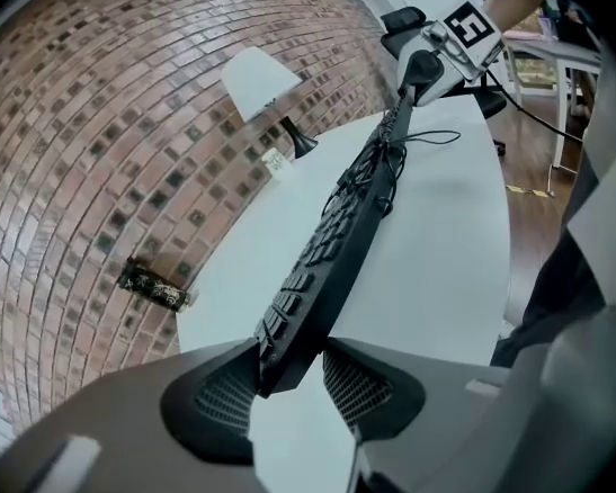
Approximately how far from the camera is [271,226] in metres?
0.363

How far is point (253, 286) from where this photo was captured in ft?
0.892

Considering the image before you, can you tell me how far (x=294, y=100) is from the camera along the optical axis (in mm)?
613

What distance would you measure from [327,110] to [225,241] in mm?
799

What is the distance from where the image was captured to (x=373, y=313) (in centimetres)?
14.4

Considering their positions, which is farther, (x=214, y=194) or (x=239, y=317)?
(x=214, y=194)

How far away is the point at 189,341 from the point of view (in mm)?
281

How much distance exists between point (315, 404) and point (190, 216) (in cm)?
53.5

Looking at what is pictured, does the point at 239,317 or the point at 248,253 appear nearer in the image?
the point at 239,317

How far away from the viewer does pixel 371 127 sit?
0.394 meters

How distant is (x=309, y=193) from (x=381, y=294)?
267 millimetres

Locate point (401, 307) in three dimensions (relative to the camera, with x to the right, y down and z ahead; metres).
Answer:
(0.082, 0.052, 0.134)

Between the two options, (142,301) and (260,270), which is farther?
(142,301)

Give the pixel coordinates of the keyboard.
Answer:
(326,253)

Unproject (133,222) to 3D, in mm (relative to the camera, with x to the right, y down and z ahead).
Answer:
(-472, -76, 328)

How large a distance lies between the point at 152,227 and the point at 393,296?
567 millimetres

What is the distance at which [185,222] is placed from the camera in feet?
1.407

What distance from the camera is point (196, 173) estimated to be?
0.430 metres
